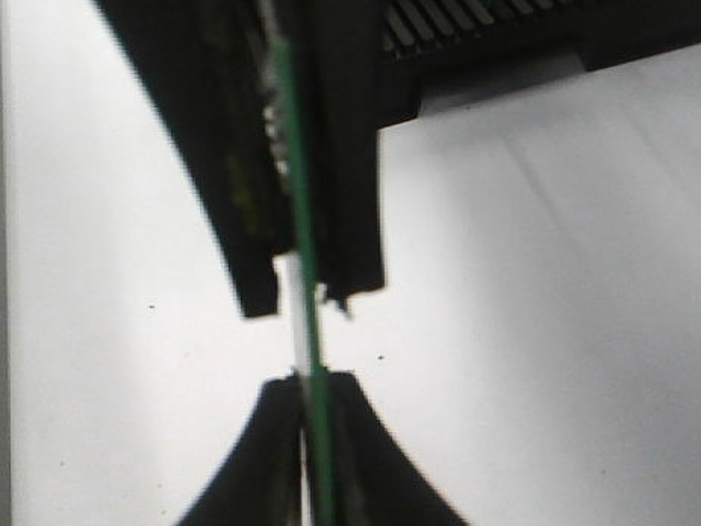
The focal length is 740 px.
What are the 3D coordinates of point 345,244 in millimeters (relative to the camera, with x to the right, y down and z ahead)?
(-1, -2, 88)

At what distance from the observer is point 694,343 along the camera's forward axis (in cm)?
28.4

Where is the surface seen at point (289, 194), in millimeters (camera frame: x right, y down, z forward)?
(-7, -8, 86)

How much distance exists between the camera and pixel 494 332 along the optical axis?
28.9 centimetres

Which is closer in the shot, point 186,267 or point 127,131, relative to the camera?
point 186,267

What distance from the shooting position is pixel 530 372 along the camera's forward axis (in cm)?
28.0

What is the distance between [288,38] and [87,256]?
263 millimetres

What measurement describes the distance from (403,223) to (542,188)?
62 millimetres

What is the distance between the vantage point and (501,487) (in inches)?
10.12

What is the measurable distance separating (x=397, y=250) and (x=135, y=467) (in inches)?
5.19

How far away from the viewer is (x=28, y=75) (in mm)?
385

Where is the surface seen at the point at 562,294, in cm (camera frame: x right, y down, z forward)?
(8.2, 1.2, 29.7)

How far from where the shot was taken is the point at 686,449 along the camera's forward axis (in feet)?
0.860

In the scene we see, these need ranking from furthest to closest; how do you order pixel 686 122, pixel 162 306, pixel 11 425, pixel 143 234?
1. pixel 686 122
2. pixel 143 234
3. pixel 162 306
4. pixel 11 425

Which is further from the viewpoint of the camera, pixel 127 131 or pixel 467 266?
pixel 127 131

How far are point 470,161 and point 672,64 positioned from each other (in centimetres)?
11.3

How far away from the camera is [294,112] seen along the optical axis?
0.258 feet

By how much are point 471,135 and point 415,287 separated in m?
0.087

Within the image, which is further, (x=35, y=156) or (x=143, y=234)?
(x=35, y=156)

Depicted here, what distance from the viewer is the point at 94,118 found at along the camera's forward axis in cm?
36.4

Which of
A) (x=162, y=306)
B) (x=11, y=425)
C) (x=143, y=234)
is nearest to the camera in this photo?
(x=11, y=425)

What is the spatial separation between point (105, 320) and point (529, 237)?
0.578 ft

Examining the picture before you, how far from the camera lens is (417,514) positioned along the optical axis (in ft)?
0.254
